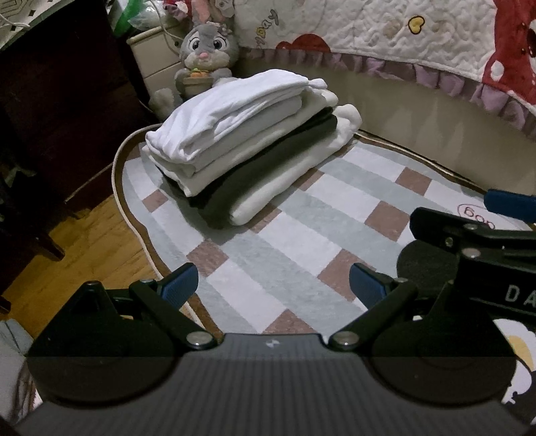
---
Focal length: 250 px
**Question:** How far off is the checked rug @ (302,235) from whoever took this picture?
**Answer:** 43.6 cm.

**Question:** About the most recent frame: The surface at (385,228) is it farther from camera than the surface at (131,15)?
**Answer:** No.

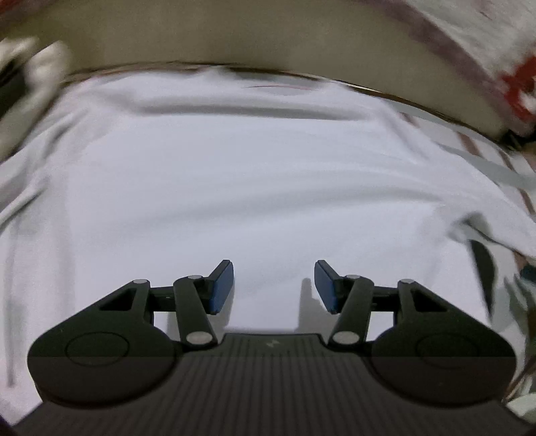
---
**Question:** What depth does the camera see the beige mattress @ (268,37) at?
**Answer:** 34.3 cm.

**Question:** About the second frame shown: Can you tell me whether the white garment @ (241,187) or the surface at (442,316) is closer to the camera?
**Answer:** The surface at (442,316).

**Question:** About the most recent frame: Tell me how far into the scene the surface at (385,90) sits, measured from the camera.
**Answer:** 43.5 cm.

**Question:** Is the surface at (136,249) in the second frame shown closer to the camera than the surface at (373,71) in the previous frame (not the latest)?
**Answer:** Yes.

